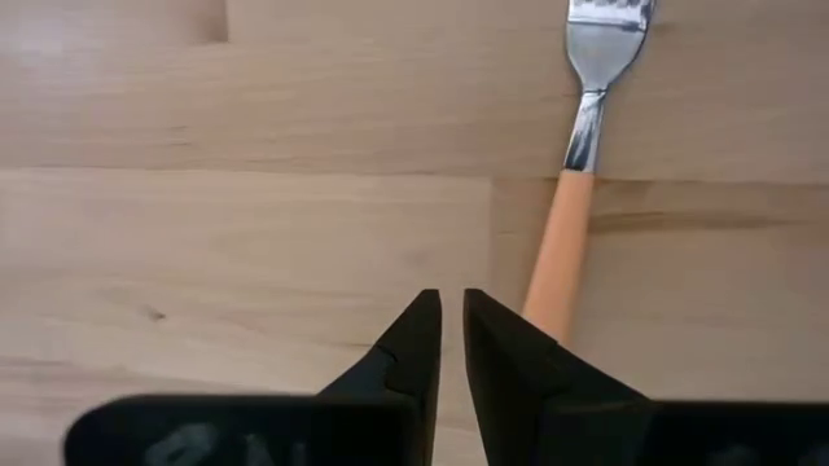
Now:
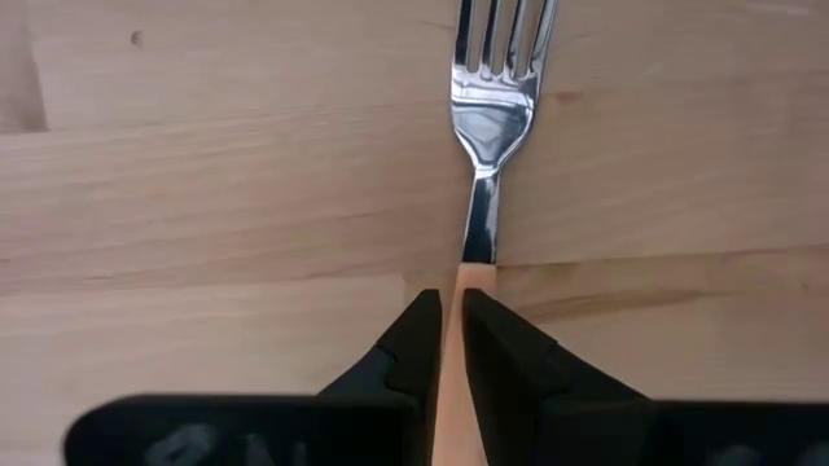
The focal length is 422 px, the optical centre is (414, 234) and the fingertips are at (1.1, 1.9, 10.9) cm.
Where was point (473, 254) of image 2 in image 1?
[572, 165]
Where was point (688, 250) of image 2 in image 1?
[766, 179]
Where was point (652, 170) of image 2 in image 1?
[746, 100]
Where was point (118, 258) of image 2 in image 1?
[269, 147]
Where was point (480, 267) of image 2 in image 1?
[576, 176]
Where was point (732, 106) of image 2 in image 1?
out of view
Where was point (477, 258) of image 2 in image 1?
[576, 168]
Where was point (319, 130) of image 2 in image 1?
[446, 48]
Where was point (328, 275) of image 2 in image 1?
[438, 173]
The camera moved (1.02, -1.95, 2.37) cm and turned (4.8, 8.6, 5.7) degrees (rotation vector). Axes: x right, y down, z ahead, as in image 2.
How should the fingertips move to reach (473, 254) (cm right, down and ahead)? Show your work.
Match in image 1: (572, 165)
Lens distortion: small
Corrected for the turn = (572, 165) rotated by (-4.8, -8.6, -5.7) degrees = (496, 192)
Disparity in y = 192 - 254 = -62 px
Pixels from centre = 192 - 234 = -42 px
Depth = (focal length * move down - pixels from centre * move ahead) / disparity = (422 * (-1.95) - (-42) * 2.37) / (-62) = (-822.9 - (-99.54)) / (-62) = -723.36 / (-62) = 11.7 cm
Right of the camera = (x - centre x) * depth / focal length = (473 - 414) * 11.7 / 422 = 1.6 cm
Down from the camera = (y - centre y) * depth / focal length = (254 - 234) * 11.7 / 422 = 0.6 cm
From the fingertips = (right, down, depth) - fingertips = (1.6, 0.6, 11.7) - (1.1, 1.9, 10.9) = (0.5, -1.3, 0.8) cm
Is that point where the fingertips would close? maybe
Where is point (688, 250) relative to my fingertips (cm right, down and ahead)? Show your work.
Match in image 1: (766, 179)
Lens distortion: small
Corrected for the turn = (766, 179) rotated by (-4.8, -8.6, -5.7) degrees = (663, 190)
Disparity in y = 190 - 250 = -60 px
Pixels from centre = 190 - 234 = -44 px
Depth = (focal length * move down - pixels from centre * move ahead) / disparity = (422 * (-1.95) - (-44) * 2.37) / (-60) = (-822.9 - (-104.28)) / (-60) = -718.62 / (-60) = 12.0 cm
Right of the camera = (x - centre x) * depth / focal length = (688 - 414) * 12.0 / 422 = 7.8 cm
Down from the camera = (y - centre y) * depth / focal length = (250 - 234) * 12.0 / 422 = 0.5 cm
From the fingertips = (right, down, depth) - fingertips = (7.8, 0.5, 12.0) - (1.1, 1.9, 10.9) = (6.7, -1.4, 1.1) cm
Is that point where the fingertips would close? no
